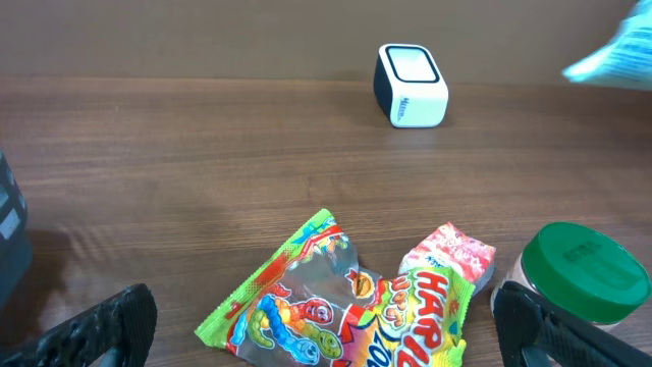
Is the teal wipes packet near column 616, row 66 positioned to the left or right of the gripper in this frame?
right

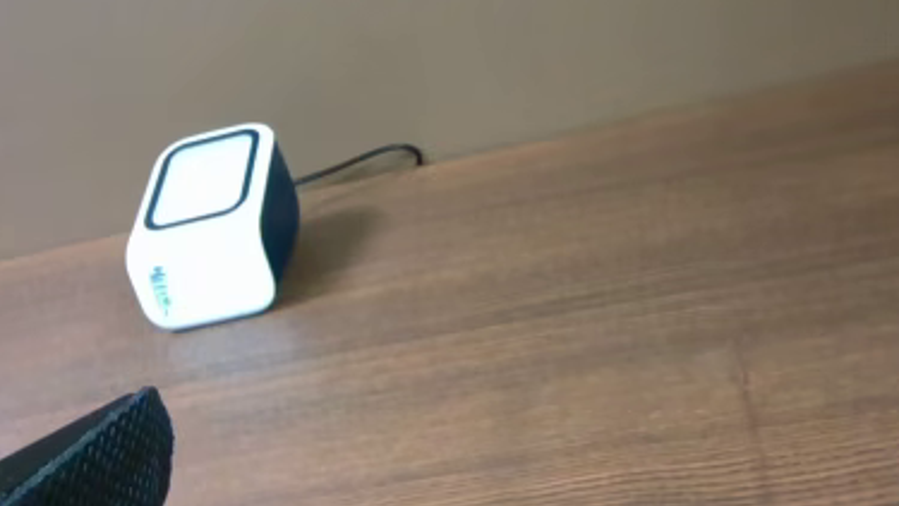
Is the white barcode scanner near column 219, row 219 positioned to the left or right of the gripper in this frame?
left

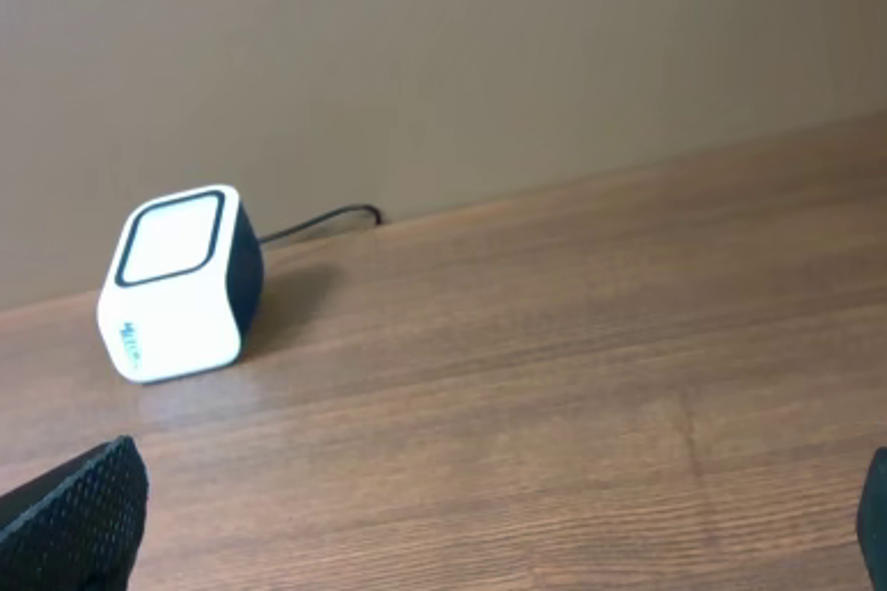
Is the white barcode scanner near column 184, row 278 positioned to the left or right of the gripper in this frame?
left

